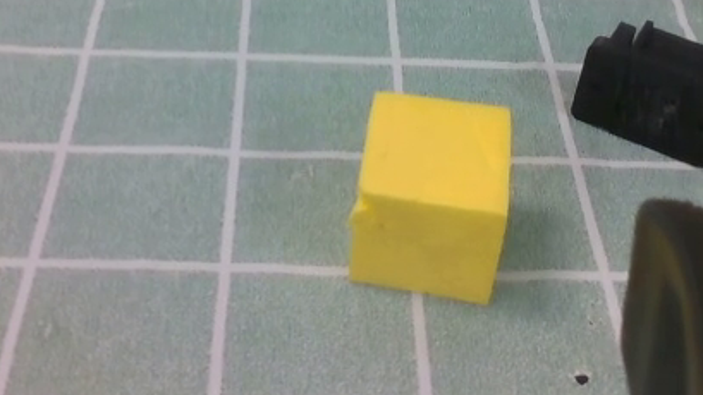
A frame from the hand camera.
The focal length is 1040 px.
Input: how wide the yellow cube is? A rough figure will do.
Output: 3 centimeters
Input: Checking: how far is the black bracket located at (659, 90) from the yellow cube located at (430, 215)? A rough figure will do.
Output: 9 centimeters
